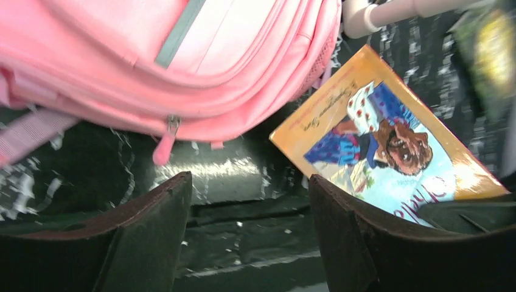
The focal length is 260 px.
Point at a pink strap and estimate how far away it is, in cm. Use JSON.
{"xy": [31, 131], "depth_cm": 24.9}
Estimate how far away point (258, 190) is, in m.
0.354
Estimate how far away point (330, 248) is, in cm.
10.6
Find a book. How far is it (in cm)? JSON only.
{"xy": [362, 136], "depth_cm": 25.9}
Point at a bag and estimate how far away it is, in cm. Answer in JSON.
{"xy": [169, 69], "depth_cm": 17.8}
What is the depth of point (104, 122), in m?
0.220
